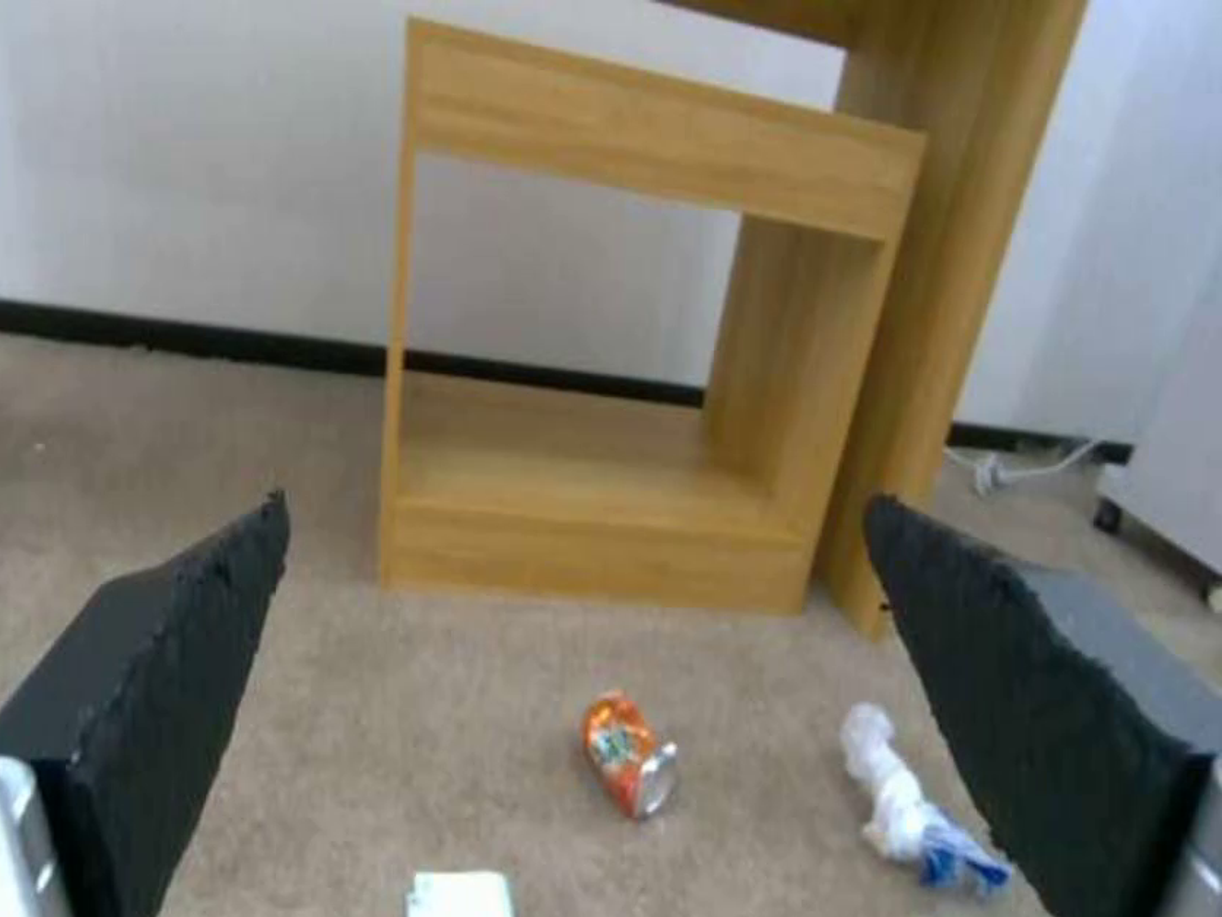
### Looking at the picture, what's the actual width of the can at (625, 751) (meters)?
0.065 m

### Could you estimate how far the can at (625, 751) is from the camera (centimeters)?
67.9 cm

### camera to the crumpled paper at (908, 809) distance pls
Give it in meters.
0.656 m

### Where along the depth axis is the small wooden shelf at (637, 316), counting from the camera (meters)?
1.418 m

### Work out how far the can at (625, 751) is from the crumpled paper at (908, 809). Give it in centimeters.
26.4 cm

